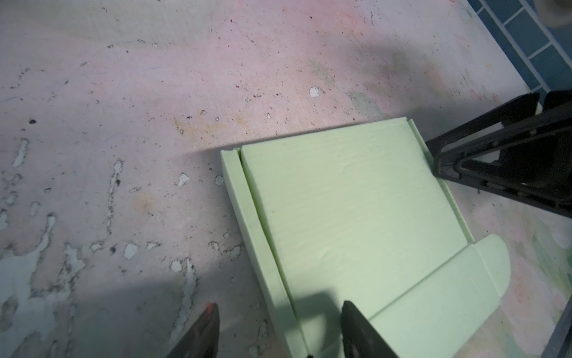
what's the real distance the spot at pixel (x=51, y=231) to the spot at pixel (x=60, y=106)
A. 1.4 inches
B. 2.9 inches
B

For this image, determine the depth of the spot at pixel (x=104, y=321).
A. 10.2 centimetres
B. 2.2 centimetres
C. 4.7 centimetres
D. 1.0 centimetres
A

